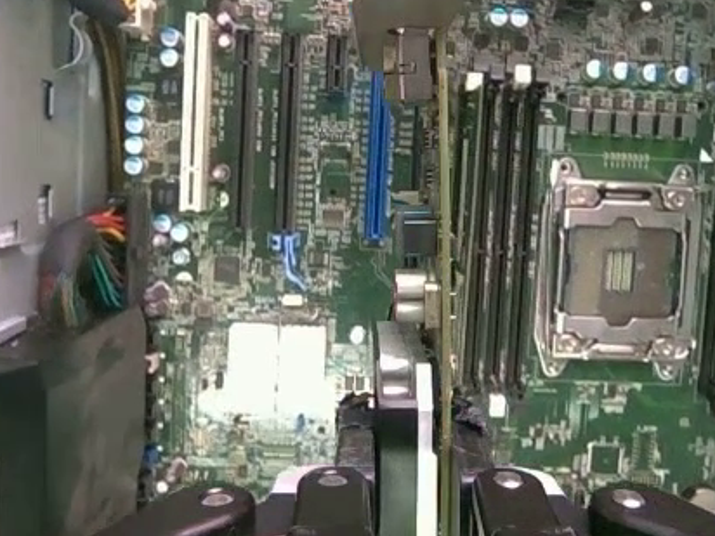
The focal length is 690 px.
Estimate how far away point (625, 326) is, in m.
0.32
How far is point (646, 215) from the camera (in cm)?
31.6
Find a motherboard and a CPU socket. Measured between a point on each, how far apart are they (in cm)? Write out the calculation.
Motherboard: at (637, 87), depth ≈ 31.5 cm
CPU socket: at (616, 240), depth ≈ 31.8 cm
Gap in the image plane ≈ 7.1 cm
Depth gap = 31.8 - 31.5 = 0.3 cm
Distance = √(gap in the image plane² + depth gap²) = √(7.1² + 0.3²) = 7.1 cm
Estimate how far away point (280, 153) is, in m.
0.31
